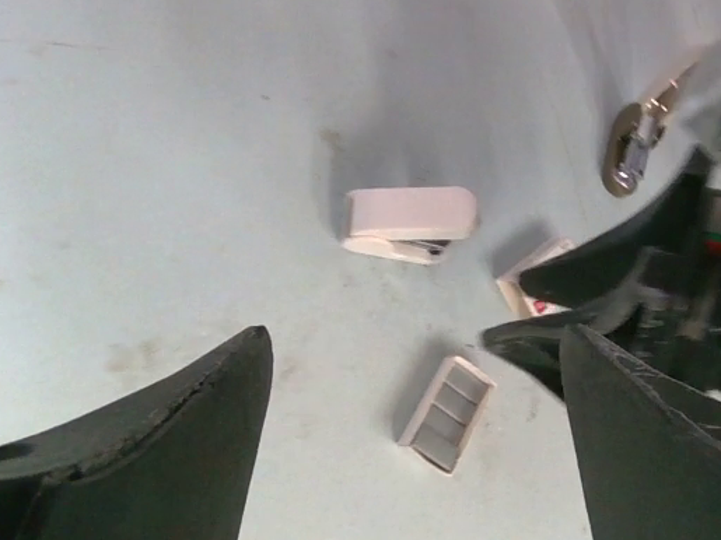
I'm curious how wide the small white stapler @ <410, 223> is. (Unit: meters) 0.064 m, roughly.
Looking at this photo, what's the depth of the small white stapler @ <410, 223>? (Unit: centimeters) 28.6 cm from the camera.
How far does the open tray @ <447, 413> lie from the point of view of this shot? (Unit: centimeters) 31.9 cm from the camera.
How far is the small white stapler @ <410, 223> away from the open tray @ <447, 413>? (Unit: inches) It's about 4.1 in.
